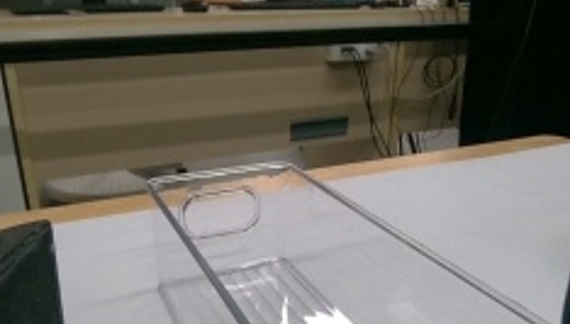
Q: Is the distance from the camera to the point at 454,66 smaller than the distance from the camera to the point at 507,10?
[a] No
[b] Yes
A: a
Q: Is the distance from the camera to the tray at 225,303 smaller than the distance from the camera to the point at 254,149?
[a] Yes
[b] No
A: a
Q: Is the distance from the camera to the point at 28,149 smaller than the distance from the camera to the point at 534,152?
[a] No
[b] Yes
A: a
